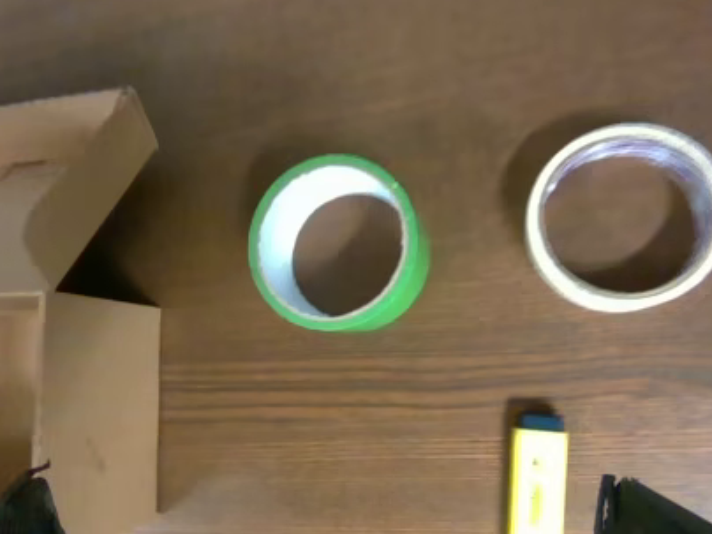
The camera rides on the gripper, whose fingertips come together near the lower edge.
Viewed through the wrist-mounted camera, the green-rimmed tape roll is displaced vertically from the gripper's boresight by 0.3 centimetres up.
